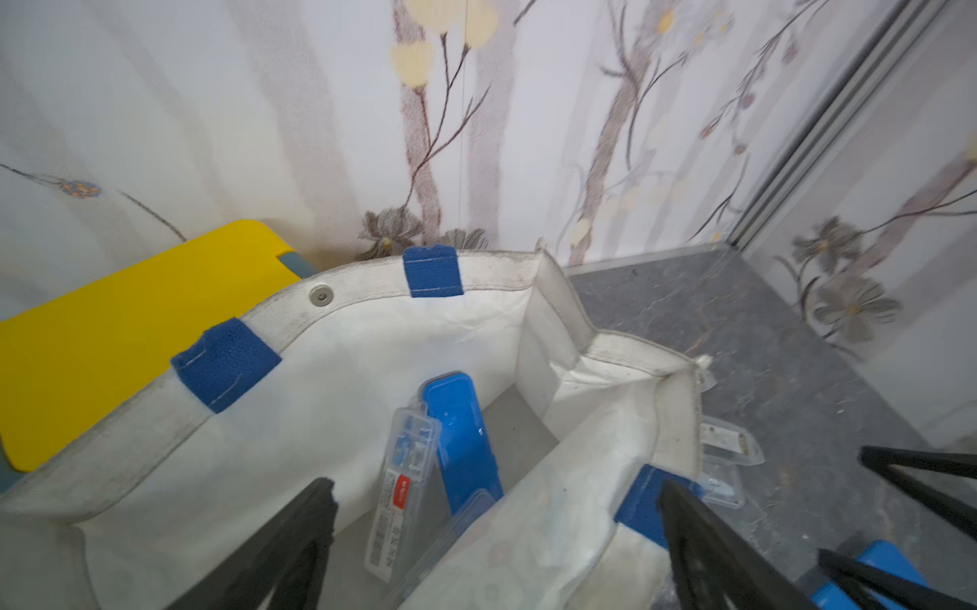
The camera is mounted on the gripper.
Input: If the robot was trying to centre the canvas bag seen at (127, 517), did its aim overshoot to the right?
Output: yes
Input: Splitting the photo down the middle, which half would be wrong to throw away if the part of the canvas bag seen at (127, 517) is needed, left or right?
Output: left
